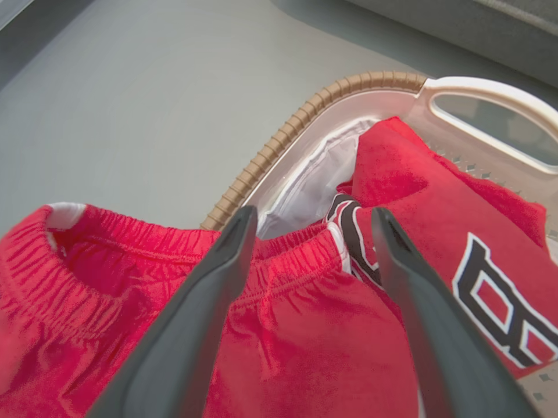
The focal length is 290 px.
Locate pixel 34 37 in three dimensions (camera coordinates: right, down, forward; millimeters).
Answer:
(-350, -246, 410)

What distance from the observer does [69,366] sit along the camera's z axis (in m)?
0.11

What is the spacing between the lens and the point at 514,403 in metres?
0.05

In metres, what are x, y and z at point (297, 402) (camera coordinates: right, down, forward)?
(0.008, 0.085, 0.125)

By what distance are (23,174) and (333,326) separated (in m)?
0.41

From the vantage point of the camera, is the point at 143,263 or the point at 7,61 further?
the point at 7,61

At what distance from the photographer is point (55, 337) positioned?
104mm

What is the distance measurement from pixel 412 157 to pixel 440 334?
11.4cm

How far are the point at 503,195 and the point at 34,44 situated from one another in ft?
1.91

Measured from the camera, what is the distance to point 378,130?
0.18m

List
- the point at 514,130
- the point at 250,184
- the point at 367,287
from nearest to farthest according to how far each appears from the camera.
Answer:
the point at 367,287 → the point at 250,184 → the point at 514,130

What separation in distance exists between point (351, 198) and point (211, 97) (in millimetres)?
263

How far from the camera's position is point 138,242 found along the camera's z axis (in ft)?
0.47

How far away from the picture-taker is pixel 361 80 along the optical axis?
17.5 cm

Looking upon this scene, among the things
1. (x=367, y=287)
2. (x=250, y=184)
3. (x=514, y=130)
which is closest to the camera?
(x=367, y=287)

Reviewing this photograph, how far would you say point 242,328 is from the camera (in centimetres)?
13.3

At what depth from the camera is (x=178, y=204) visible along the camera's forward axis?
32.5cm

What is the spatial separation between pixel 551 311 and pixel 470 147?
0.12 metres

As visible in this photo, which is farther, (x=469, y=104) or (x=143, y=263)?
(x=469, y=104)

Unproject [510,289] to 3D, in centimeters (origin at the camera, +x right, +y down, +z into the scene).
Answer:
(10.0, 3.5, 11.2)

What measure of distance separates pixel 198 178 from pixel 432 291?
29.8 centimetres

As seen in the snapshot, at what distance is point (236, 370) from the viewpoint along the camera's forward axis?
0.418ft
